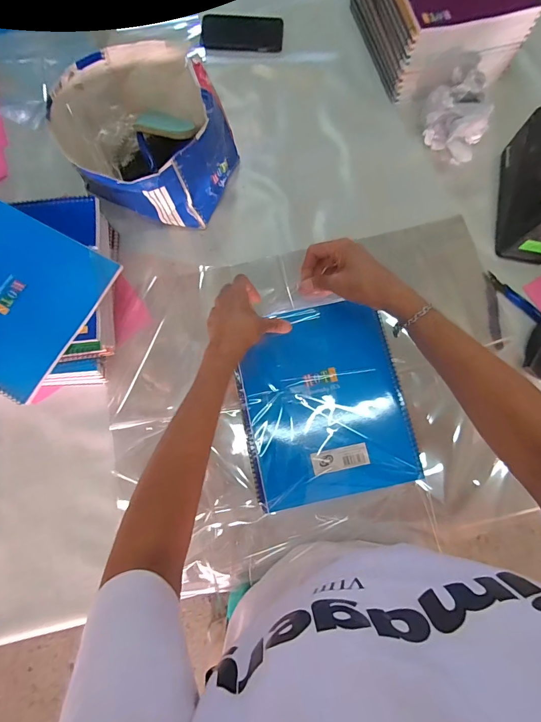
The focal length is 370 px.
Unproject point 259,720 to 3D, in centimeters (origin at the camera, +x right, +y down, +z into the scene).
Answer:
(-0.6, 19.2, 19.6)

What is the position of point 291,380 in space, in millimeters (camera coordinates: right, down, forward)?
(28, 26, 487)

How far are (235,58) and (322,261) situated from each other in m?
0.462

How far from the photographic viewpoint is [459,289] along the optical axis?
22.15 inches

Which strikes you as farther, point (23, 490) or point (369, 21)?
point (369, 21)

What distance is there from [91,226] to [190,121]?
268mm

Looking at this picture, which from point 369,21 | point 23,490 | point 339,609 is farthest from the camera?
point 369,21

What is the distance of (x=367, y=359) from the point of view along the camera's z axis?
0.489 meters

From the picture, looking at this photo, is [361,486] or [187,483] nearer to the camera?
[187,483]

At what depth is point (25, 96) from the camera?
2.122ft

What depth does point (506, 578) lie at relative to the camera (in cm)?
26.1

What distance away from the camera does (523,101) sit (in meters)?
0.638

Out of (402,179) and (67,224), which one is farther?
(402,179)

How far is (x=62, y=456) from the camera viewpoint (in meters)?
0.523

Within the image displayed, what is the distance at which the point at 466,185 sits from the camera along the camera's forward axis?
0.610 metres

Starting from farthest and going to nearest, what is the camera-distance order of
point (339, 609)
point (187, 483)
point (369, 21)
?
point (369, 21) → point (187, 483) → point (339, 609)

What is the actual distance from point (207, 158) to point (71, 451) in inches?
17.93

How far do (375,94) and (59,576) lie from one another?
88.6 centimetres

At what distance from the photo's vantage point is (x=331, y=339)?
49.8cm

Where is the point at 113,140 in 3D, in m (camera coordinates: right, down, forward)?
(-0.243, -0.340, 0.568)

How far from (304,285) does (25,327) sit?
0.389 m

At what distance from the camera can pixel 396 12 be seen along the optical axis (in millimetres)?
551

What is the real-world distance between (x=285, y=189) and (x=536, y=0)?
1.452 ft
